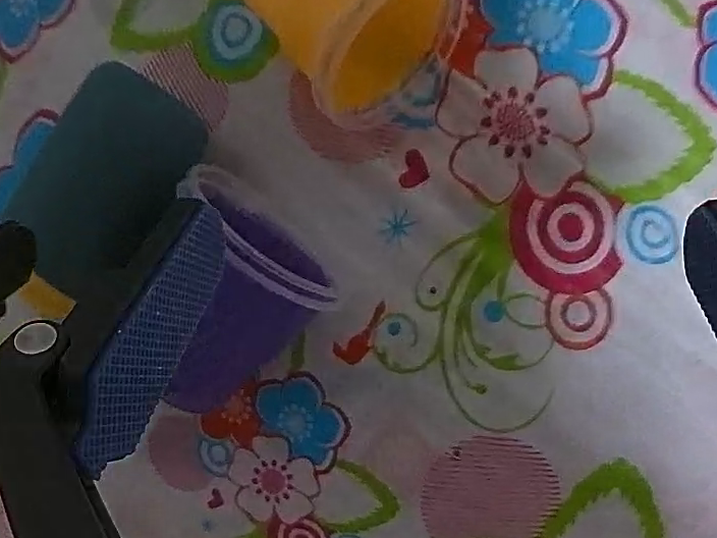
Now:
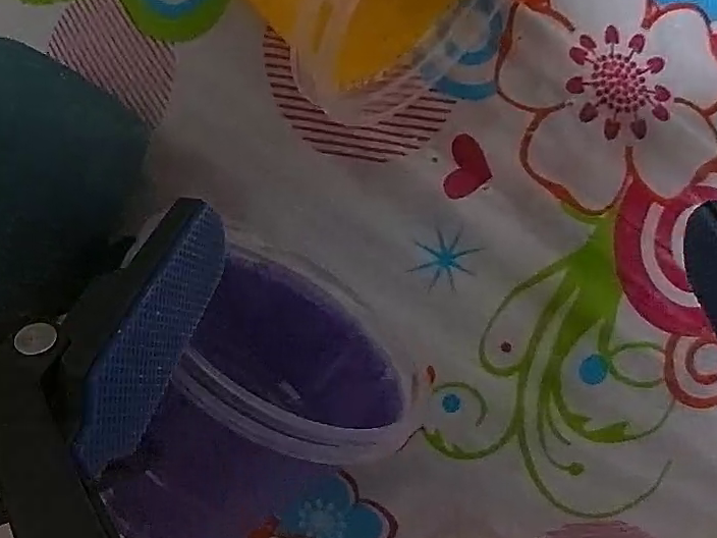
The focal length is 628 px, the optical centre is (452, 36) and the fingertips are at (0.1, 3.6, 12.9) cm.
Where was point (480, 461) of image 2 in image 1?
[413, 375]
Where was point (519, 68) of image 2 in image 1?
[451, 110]
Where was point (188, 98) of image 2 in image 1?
[236, 117]
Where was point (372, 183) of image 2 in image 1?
[352, 176]
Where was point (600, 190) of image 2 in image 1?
[499, 189]
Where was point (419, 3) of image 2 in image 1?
[388, 65]
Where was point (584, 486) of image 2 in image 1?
[488, 404]
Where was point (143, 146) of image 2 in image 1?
[202, 146]
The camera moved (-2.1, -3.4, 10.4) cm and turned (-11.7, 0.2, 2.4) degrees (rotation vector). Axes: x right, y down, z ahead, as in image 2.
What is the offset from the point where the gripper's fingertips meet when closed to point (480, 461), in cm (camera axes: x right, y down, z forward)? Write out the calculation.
Same point in image 1: (413, 375)
Lens distortion: too large to triangulate
Depth ~ 15.5 cm
Right of the camera ~ 0.8 cm
Down from the camera ~ 12.6 cm
Offset = (right, down, depth) - fingertips = (0.8, 12.6, 15.5) - (0.1, 3.6, 12.9) = (0.7, 9.0, 2.6) cm
Is that point where the fingertips would close? no
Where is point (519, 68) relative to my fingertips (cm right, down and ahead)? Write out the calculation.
Same point in image 1: (451, 110)
Lens distortion: small
With the camera's turn undone = (451, 110) rotated by (11.7, -0.2, -2.4) degrees = (449, -19)
Parallax in y = -19 - 68 = -87 px
Pixels from centre = -19 - 36 = -55 px
Depth = (focal length * move down - pixels from centre * move ahead) / parallax = (628 * (-3.4) - (-55) * 10.4) / (-87) = (-2135.2 - (-572)) / (-87) = -1563.2 / (-87) = 18.0 cm
Right of the camera = (x - centre x) * depth / focal length = (519 - 452) * 18.0 / 628 = 1.9 cm
Down from the camera = (y - centre y) * depth / focal length = (68 - 36) * 18.0 / 628 = 0.9 cm
Offset = (right, down, depth) - fingertips = (1.9, 0.9, 18.0) - (0.1, 3.6, 12.9) = (1.8, -2.7, 5.1) cm
Is that point where the fingertips would close? no
